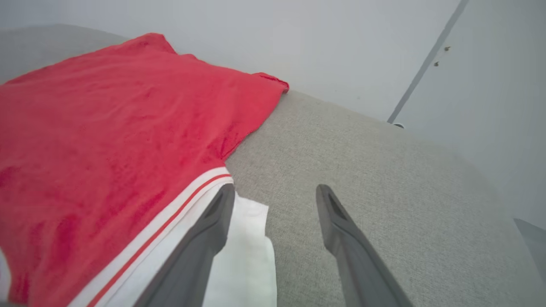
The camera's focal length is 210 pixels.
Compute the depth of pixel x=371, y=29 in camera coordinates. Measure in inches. 18.2 in
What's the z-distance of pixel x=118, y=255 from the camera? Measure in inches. 5.6 in
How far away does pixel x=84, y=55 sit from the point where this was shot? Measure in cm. 32.3 cm
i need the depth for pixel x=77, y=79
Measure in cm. 27.2 cm
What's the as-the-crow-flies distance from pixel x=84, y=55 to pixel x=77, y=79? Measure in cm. 9.0 cm
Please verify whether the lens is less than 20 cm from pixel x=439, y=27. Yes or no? no
